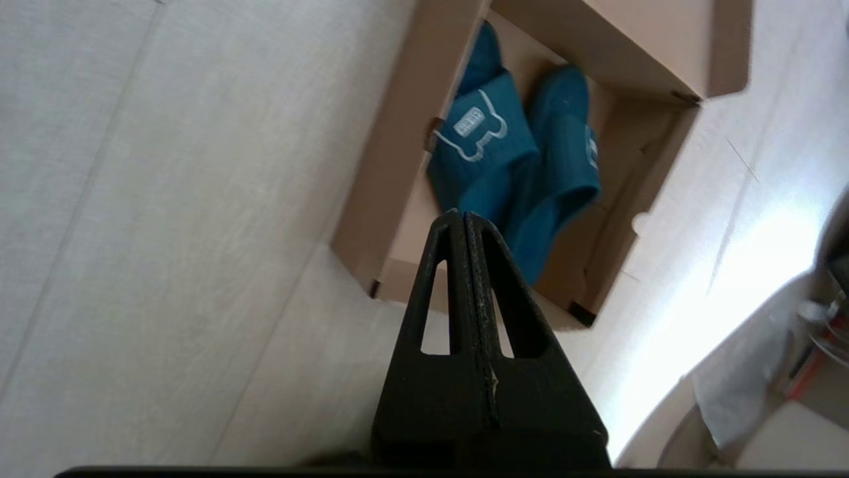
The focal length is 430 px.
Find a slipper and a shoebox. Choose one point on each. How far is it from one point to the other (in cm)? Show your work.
Slipper: at (558, 188), depth ≈ 47.1 cm
Shoebox: at (658, 50), depth ≈ 43.2 cm
Difference across the image ≈ 16.2 cm
Depth difference = 47.1 − 43.2 = 3.9 cm
Straight-line distance = √(difference across the image² + depth difference²) = √(16.2² + 3.9²) = 16.7 cm
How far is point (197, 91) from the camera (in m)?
0.327
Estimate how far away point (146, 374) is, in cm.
40.0
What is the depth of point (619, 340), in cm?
78.2
